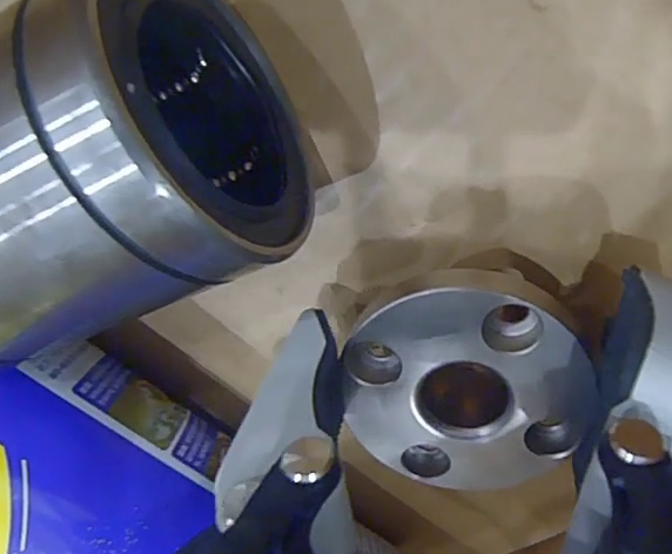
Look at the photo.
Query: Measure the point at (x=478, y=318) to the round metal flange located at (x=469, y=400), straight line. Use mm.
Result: 25
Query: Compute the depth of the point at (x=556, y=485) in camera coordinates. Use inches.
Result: 6.7
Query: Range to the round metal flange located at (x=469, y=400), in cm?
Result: 13.2
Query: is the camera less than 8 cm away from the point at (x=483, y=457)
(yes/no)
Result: no
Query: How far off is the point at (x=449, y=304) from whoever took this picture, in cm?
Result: 11.9
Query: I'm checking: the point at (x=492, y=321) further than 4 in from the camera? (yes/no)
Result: yes
